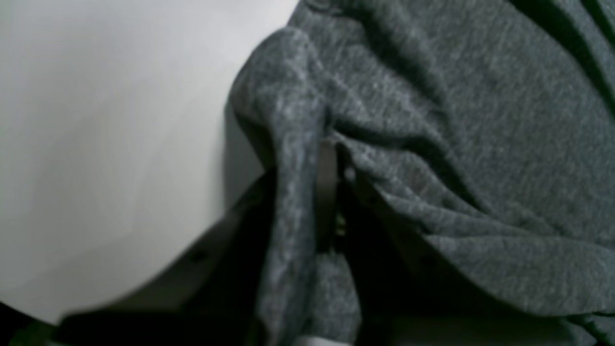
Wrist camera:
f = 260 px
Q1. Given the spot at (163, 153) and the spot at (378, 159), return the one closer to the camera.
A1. spot at (163, 153)

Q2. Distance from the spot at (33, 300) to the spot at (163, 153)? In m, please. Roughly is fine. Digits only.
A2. 0.08

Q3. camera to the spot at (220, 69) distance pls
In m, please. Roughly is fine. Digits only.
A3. 0.11

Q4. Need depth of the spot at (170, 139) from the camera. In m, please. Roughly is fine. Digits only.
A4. 0.10

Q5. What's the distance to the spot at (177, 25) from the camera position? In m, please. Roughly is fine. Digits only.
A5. 0.10

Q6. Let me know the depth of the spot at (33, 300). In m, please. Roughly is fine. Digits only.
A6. 0.10

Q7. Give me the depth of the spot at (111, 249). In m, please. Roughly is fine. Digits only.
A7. 0.10

